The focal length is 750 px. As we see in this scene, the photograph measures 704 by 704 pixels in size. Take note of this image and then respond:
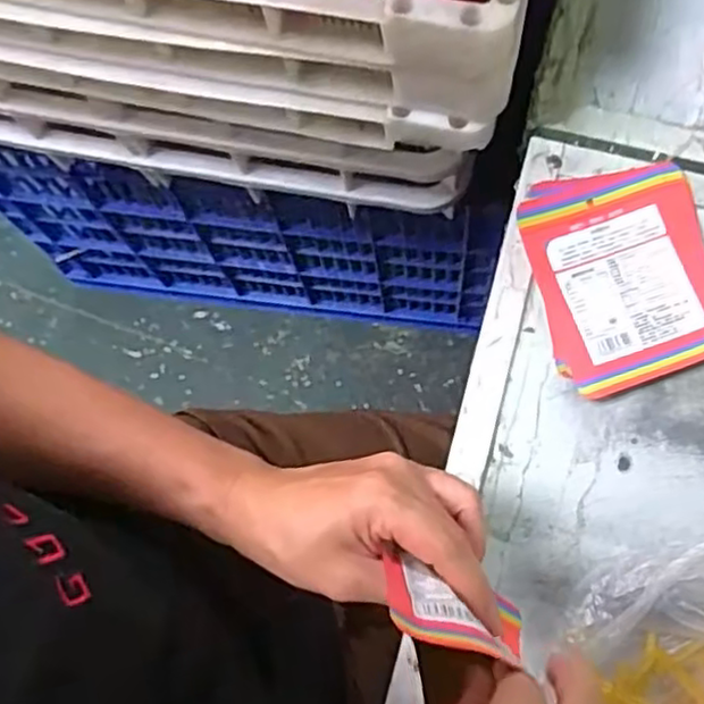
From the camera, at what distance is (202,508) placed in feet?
1.244

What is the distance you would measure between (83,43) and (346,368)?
27.20 inches

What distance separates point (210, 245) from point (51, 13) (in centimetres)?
48.4

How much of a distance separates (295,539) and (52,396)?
0.487 feet

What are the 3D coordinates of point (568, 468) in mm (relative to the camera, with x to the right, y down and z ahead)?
(144, 77, 478)

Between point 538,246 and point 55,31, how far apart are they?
36.1cm

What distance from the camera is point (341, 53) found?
1.673ft

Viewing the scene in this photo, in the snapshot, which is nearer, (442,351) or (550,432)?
(550,432)

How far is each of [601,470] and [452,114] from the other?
269mm

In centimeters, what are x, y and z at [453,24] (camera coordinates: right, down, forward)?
(6.2, -19.0, 45.6)

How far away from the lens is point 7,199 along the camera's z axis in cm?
99.0

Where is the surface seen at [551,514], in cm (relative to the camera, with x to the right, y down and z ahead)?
(13.0, 10.6, 46.8)

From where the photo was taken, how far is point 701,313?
480 millimetres

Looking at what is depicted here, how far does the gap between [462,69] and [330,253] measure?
0.509m

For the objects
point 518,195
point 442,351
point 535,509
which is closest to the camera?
point 535,509

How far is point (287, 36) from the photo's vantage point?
514 mm

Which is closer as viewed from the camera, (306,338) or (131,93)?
(131,93)

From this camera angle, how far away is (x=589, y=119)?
547 millimetres

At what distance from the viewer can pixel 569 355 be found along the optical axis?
487 mm

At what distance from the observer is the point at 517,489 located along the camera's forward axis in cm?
47.9

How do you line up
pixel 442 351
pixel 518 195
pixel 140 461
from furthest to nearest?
pixel 442 351
pixel 518 195
pixel 140 461

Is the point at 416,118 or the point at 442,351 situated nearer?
the point at 416,118

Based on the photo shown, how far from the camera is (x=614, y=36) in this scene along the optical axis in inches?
21.95
